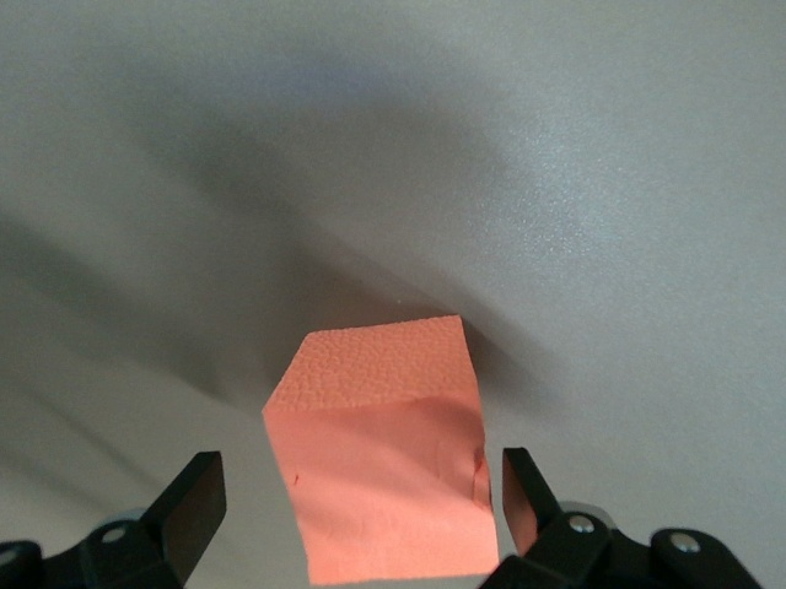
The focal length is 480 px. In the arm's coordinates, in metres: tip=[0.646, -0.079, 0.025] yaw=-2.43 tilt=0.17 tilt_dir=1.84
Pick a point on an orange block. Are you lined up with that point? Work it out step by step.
Orange block: at (380, 453)
Spot straight below the gripper: (364, 469)
Offset right in the image ≈ 0.008 m
Offset up in the image ≈ 0.025 m
Image right, in the arm's axes = (cos(yaw), sin(yaw)) = (cos(-2.43), sin(-2.43)) = (-0.757, -0.653)
Image up, in the arm's axes = (-sin(yaw), cos(yaw)) = (0.653, -0.757)
Move = offset right × image right + offset up × image up = 0.008 × (-0.757, -0.653) + 0.025 × (0.653, -0.757) = (0.010, -0.024) m
Target = tip + move = (0.646, -0.079) + (0.010, -0.024) = (0.656, -0.103) m
Distance to move = √(0.010² + (-0.024)²) = 0.026 m
Lined up (within 0.02 m)? 0.026 ≥ 0.02, so no
